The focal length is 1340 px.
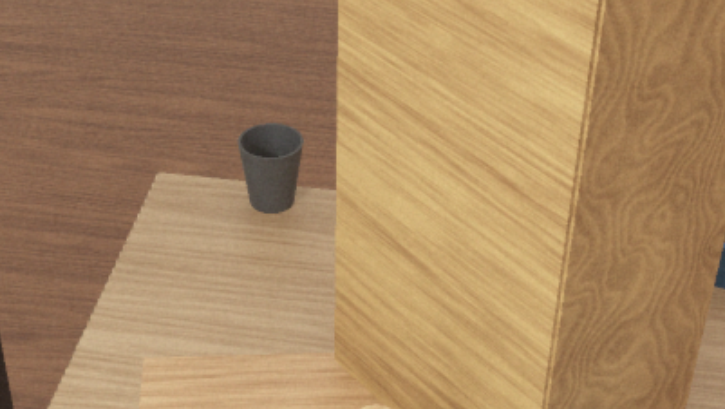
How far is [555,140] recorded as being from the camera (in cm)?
87.1

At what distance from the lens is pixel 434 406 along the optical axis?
1.115 m

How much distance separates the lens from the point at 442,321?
105.9cm

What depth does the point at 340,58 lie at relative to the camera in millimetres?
1041

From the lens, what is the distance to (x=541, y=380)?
979 millimetres

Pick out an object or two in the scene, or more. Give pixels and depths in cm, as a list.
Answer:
- cup (272, 174): 137.4 cm

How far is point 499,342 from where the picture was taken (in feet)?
3.297

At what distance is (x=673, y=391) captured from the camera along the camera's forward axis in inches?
43.75

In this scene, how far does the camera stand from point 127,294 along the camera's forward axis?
4.267 ft
